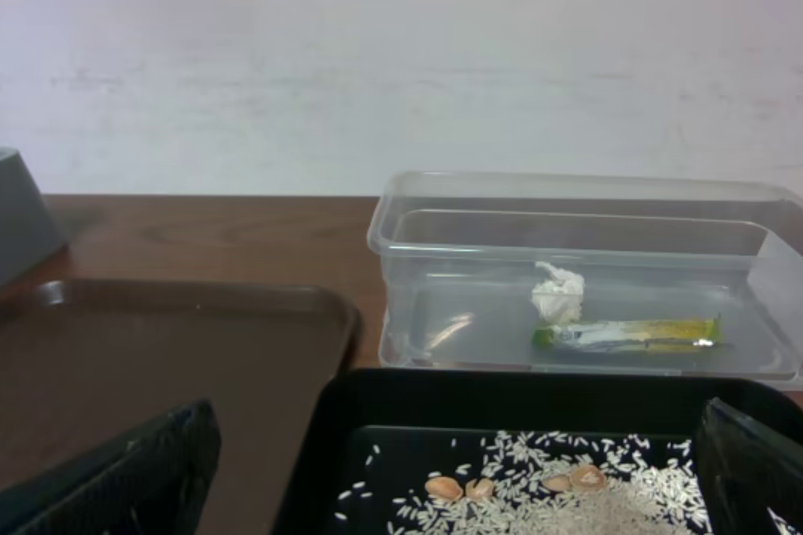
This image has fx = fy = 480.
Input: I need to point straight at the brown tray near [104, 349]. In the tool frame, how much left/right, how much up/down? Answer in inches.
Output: Shift 10.3in left and 5.4in down.
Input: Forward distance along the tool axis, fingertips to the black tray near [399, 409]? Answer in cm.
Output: Close to 16.2cm.
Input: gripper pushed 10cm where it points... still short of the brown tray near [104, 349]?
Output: Yes
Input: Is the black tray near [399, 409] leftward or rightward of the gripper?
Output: Left, judging by the image.
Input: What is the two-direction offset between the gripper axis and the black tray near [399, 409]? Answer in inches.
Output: Go 1.3in left and 5.3in down.
